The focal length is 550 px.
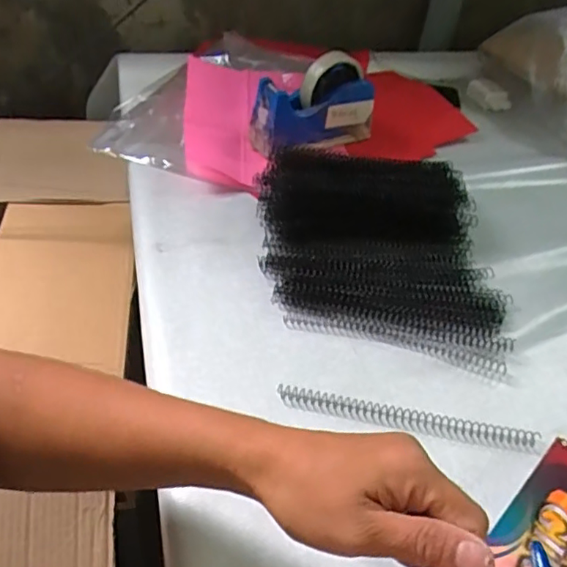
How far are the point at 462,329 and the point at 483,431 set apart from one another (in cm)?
10.6

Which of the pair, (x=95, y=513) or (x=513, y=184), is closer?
(x=95, y=513)

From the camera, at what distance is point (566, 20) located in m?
0.829

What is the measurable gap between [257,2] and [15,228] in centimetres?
64.4

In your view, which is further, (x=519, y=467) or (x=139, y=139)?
(x=139, y=139)

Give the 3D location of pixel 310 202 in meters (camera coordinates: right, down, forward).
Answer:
(0.028, -0.084, 0.572)

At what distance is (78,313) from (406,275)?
425 mm

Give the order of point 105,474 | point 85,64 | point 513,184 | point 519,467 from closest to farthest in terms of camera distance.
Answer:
point 105,474
point 519,467
point 513,184
point 85,64

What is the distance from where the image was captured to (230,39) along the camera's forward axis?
0.967m

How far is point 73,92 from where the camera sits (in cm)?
105.8

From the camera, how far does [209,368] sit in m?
0.467

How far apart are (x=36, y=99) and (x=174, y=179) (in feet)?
1.979

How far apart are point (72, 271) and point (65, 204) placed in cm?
13.4

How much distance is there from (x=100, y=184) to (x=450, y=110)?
0.522m

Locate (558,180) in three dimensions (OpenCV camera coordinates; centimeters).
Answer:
(36.8, -13.8, 73.7)

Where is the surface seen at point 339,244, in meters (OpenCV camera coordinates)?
(0.060, -0.042, 0.591)

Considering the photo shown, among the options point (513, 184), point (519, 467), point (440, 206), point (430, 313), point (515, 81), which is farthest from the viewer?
point (515, 81)

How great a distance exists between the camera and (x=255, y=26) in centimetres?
111.7

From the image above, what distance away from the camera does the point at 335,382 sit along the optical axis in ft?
1.554

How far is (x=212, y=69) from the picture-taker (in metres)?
0.860

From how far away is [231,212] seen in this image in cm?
63.4

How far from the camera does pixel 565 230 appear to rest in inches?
26.76
